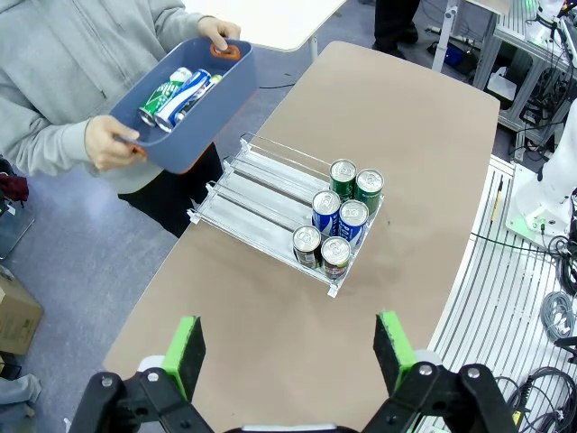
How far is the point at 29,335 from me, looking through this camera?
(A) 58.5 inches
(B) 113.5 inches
(A) 58.5 inches

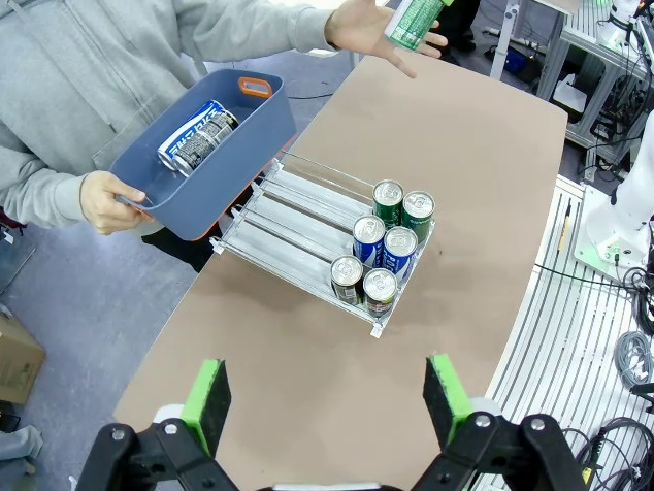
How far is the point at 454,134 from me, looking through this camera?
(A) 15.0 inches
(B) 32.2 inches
(B) 32.2 inches

